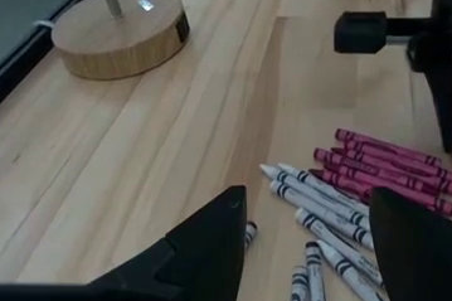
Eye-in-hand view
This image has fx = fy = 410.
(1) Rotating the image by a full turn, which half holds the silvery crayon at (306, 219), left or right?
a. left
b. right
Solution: b
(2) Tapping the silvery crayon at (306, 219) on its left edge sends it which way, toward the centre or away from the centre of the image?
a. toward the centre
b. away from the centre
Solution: b
